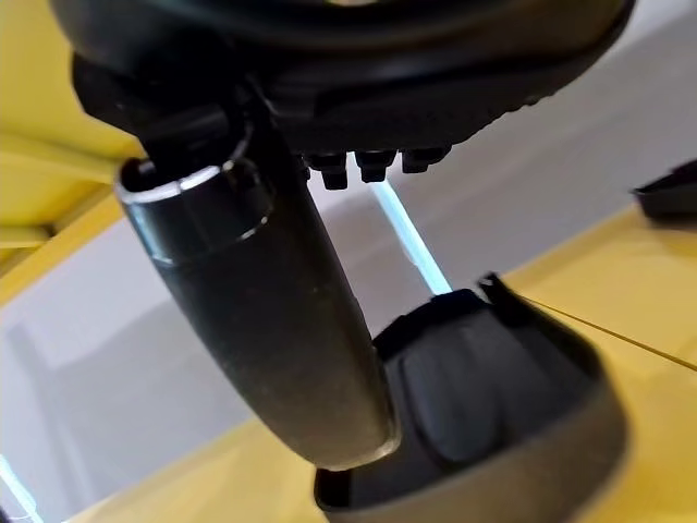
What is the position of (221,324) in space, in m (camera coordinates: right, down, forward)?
(-0.022, 0.009, 0.058)

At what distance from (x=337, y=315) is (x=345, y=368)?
0.014 m

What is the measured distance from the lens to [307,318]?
61mm

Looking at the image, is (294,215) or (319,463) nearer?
(294,215)

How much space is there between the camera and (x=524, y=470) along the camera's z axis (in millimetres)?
146

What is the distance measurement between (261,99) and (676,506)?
192 mm

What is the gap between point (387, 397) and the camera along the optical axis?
0.088 m

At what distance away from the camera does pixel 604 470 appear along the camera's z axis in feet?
0.480

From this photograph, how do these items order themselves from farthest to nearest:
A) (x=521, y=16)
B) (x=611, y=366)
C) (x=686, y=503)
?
(x=611, y=366) → (x=686, y=503) → (x=521, y=16)

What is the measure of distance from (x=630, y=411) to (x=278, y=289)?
0.672 ft

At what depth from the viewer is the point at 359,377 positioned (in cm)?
7.5

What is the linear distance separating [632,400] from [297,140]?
0.219 meters

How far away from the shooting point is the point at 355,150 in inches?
2.57

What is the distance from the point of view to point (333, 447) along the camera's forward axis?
8.3 centimetres

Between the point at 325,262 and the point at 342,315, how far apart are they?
0.012m

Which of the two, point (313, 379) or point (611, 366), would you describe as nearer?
point (313, 379)

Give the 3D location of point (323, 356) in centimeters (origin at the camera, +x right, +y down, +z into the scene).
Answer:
(-0.5, 1.7, 6.7)

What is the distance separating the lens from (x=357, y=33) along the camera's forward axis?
0.042m

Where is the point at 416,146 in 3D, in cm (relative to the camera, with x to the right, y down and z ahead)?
(1.3, -2.5, 6.4)

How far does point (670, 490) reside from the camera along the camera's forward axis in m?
0.126

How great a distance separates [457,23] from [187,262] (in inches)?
1.98

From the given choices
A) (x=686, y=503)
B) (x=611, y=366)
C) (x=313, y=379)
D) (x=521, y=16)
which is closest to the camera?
(x=521, y=16)

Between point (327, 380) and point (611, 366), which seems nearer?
point (327, 380)
